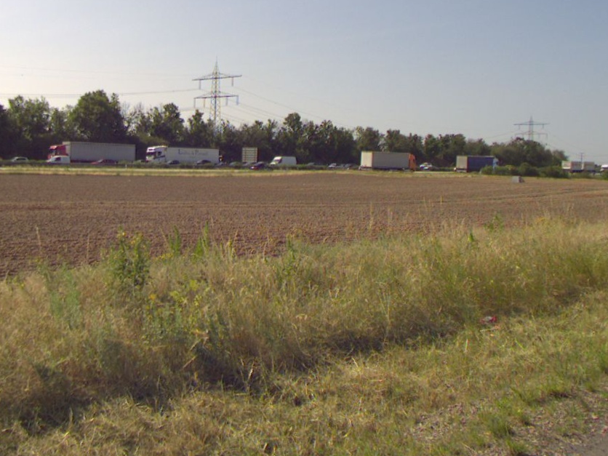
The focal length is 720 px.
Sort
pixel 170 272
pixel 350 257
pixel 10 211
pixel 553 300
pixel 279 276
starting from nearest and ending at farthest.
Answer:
pixel 170 272 → pixel 279 276 → pixel 553 300 → pixel 350 257 → pixel 10 211

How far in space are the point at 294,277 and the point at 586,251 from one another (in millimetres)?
5832

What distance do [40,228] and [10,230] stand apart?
838 mm

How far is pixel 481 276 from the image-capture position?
9500 mm

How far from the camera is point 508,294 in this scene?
913 cm

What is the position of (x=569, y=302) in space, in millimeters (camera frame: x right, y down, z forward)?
(3232, 854, 10015)

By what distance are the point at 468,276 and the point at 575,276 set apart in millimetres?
2594

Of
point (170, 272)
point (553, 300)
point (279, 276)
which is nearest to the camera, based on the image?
point (170, 272)

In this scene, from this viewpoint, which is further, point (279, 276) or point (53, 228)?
point (53, 228)

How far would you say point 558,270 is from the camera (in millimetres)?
10734

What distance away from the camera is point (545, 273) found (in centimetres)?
1068

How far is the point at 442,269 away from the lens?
31.5 feet

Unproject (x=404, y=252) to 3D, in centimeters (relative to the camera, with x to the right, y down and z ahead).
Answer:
(125, 29, 985)

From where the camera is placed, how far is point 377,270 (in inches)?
362

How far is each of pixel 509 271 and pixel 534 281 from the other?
0.35 m

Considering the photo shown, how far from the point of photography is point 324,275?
8594 mm

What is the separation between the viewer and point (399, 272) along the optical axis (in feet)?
30.0

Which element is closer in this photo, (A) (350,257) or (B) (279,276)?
(B) (279,276)

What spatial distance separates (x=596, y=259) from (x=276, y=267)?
5.74 m

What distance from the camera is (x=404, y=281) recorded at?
853 centimetres

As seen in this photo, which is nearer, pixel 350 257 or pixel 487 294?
pixel 487 294

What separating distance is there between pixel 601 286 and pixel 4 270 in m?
8.27

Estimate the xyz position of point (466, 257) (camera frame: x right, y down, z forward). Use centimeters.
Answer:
(195, 33, 965)
